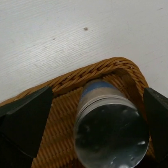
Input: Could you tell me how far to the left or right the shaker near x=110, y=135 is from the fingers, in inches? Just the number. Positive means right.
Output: 0.4
